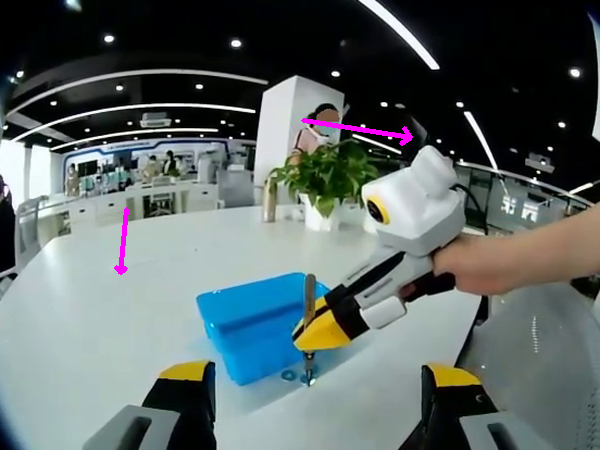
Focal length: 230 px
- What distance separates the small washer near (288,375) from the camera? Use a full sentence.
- The depth at the small washer near (288,375) is 208 mm.
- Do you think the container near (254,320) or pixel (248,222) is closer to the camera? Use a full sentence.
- Of the two, the container near (254,320) and pixel (248,222), the one nearest the camera is the container near (254,320).
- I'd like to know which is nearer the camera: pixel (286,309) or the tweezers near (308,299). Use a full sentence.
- When pixel (286,309) and the tweezers near (308,299) are compared by distance to the camera, the closer is the tweezers near (308,299).
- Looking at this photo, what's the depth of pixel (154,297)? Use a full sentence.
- Judging by eye, pixel (154,297) is 331 mm from the camera.
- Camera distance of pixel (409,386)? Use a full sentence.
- Along the camera's viewing axis, pixel (409,386) is 184 mm out.
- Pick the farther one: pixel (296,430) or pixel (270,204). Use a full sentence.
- Of pixel (296,430) and pixel (270,204), the one farther from the camera is pixel (270,204).
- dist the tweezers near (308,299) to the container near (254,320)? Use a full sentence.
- The distance separating the tweezers near (308,299) and the container near (254,320) is roughly 145 mm.
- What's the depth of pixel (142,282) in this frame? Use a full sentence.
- The z-distance from the camera to pixel (142,282) is 373 mm.
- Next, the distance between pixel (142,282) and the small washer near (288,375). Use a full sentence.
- The real-world distance between pixel (142,282) and the small washer near (288,375) is approximately 351 mm.
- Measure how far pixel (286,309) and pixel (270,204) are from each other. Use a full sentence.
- The distance from pixel (286,309) to pixel (270,204) is 634 mm.
